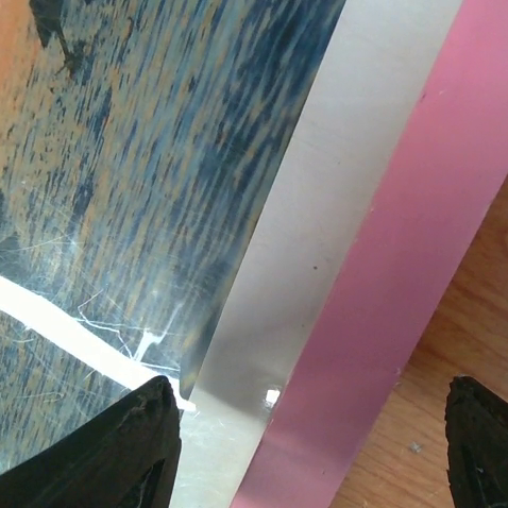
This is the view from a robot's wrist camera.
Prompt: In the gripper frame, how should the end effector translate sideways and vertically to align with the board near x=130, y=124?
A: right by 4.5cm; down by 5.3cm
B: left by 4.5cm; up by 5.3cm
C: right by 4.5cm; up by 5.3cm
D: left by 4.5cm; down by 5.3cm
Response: B: left by 4.5cm; up by 5.3cm

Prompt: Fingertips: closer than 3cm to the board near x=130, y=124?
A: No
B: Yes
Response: A: No

